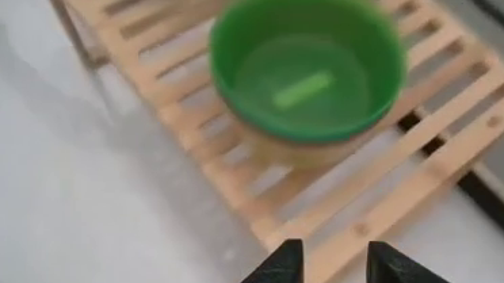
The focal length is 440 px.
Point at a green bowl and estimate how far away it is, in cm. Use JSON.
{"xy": [308, 62], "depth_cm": 30.6}
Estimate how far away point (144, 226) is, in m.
0.466
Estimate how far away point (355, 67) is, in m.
0.305
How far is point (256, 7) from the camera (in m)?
0.285
